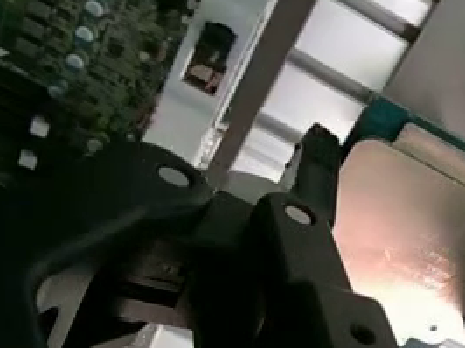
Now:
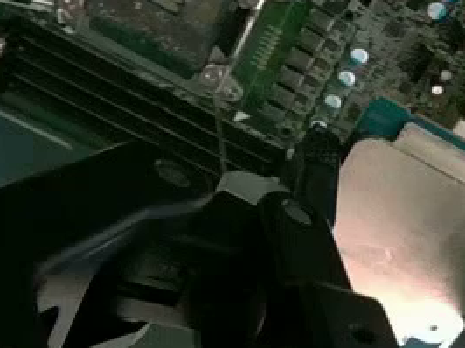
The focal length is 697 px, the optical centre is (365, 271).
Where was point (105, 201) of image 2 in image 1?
on the gripper
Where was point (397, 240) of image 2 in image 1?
moved
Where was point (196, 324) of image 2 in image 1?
on the gripper
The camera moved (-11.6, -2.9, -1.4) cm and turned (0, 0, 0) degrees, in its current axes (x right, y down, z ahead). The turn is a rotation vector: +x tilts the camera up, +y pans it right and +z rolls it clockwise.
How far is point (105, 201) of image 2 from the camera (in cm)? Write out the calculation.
In image 1: it moves with the camera, so can't triangulate
Depth by eye ≈ 9.3 cm
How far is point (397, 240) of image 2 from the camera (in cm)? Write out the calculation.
In image 1: it moved, so can't triangulate
Depth by eye ≈ 14.6 cm
